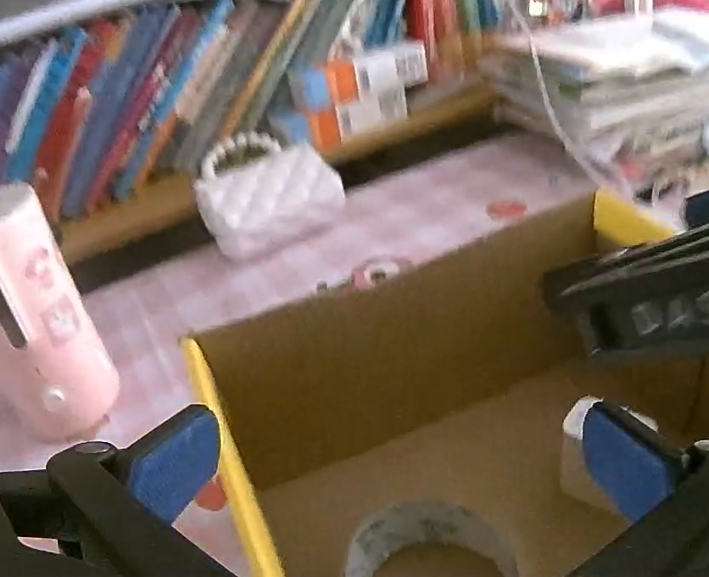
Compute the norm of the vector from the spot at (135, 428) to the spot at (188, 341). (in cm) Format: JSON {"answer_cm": 16.4}
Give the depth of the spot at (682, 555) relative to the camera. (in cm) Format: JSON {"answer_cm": 6.5}
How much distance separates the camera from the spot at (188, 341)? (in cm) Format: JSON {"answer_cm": 28.4}
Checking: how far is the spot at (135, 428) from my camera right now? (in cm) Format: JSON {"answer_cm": 41.0}
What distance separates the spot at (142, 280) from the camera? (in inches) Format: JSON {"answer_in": 22.5}
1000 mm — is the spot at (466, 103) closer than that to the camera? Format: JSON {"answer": true}
